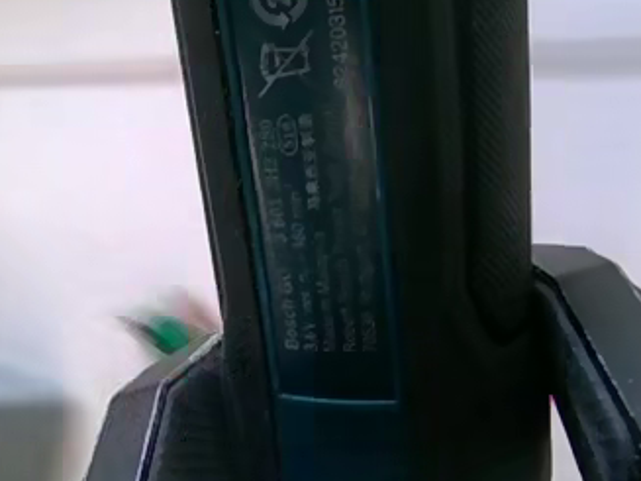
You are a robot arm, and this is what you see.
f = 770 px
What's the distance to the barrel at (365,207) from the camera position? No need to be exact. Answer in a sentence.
It's 7 centimetres away.
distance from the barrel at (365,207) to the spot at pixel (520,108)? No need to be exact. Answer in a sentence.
The distance is about 2 centimetres.
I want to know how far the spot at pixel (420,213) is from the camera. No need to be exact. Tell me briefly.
Depth: 7 centimetres.
